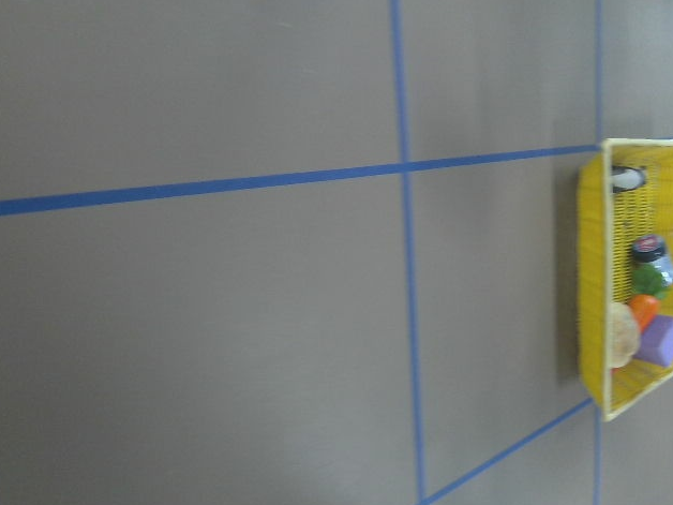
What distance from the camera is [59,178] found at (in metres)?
0.348

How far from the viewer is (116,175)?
36.9 centimetres

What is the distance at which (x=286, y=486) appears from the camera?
1.550 ft

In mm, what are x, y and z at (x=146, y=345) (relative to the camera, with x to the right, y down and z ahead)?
(-149, 73, 389)

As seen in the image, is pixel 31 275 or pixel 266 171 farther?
pixel 266 171

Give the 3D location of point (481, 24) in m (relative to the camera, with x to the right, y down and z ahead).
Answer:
(0.169, -0.266, 0.580)

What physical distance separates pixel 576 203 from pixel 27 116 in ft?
2.199

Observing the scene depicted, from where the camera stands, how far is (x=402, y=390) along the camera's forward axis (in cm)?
54.9

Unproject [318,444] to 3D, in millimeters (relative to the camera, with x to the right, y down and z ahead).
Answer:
(-17, 189, 490)

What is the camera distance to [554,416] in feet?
2.382

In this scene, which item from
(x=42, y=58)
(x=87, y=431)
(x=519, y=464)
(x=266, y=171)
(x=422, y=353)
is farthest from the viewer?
(x=519, y=464)

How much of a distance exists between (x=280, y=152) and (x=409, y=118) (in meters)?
0.162

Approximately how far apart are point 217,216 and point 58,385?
0.172 metres

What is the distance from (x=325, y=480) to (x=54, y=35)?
17.64 inches

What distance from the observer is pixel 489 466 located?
2.129 ft

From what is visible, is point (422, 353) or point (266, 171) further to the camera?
point (422, 353)

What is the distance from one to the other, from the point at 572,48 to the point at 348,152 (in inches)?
16.40

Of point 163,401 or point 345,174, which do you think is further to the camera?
point 345,174

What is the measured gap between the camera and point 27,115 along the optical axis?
13.18 inches

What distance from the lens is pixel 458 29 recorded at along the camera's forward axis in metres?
0.558

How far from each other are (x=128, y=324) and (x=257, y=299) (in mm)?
109

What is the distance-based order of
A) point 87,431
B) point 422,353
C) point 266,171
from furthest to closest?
point 422,353 → point 266,171 → point 87,431

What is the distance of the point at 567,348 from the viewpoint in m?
0.731
